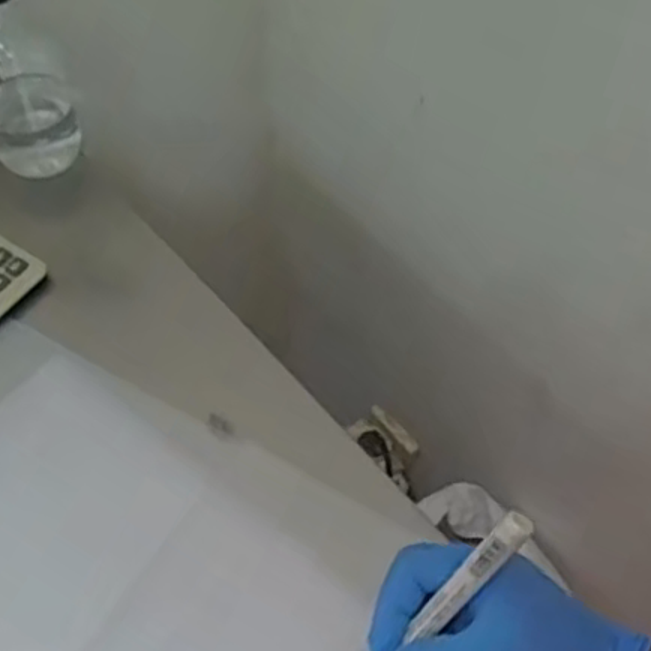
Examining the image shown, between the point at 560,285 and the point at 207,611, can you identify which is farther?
the point at 560,285

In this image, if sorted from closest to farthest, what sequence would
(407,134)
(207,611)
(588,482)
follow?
(207,611), (407,134), (588,482)

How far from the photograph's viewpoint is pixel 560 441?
35.22 inches

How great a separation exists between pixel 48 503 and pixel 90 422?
0.058m

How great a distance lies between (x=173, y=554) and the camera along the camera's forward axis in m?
0.542

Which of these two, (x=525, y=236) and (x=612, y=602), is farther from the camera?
(x=612, y=602)

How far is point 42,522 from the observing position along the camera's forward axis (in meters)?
0.557

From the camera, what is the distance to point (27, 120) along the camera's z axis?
28.94 inches

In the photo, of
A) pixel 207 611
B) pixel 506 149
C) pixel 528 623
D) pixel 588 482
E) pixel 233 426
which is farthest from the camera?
pixel 588 482

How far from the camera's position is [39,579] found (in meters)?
0.540

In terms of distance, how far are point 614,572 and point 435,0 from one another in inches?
22.15

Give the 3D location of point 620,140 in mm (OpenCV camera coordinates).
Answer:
(200, -125, 630)

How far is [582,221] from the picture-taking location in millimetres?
711

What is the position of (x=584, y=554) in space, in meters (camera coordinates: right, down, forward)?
(0.268, 0.238, 0.927)

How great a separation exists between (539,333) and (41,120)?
47.5 cm

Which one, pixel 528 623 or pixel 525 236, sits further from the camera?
pixel 525 236

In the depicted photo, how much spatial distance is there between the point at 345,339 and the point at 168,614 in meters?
0.604

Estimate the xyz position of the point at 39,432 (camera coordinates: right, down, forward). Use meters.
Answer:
(-0.188, 0.071, 0.583)

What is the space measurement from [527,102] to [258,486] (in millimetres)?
332

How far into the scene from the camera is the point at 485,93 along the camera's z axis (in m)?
0.683

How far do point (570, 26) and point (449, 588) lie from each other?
349 millimetres

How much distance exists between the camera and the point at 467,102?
27.73 inches

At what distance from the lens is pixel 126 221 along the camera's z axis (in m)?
0.739
